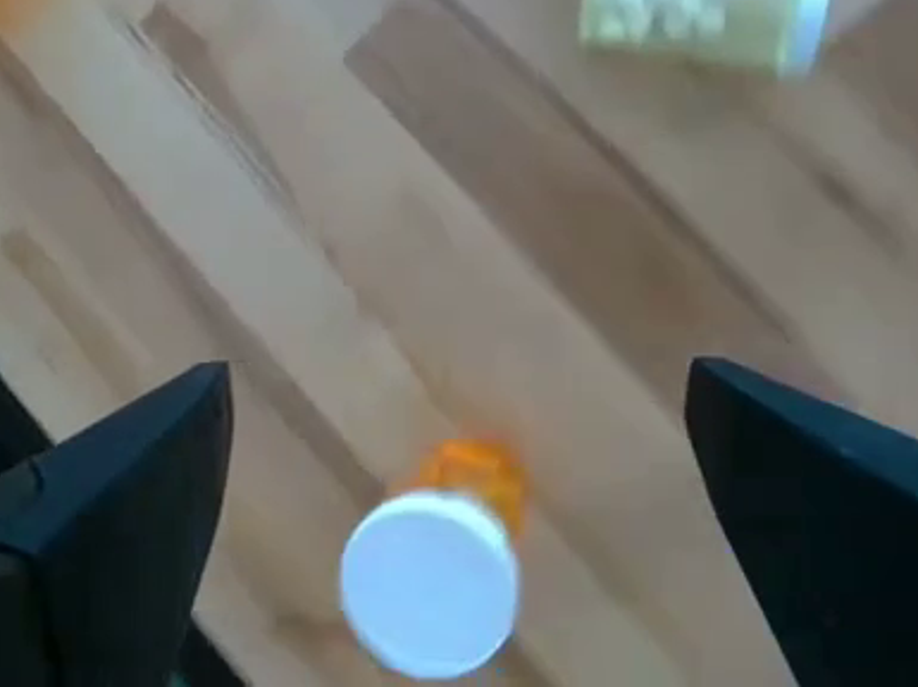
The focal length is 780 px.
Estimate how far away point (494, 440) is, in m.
0.25
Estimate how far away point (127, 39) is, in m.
0.27
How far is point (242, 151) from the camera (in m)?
0.27
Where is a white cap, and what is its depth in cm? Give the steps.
Location: (425, 566)
Opposite edges: (342, 585), (518, 585)
Apparent span = 518 − 342 = 176 px
Physical span ≈ 4.5 cm
Distance = focal length × physical span ÷ apparent span = 780 × 4.5 ÷ 176 = 19.9 cm
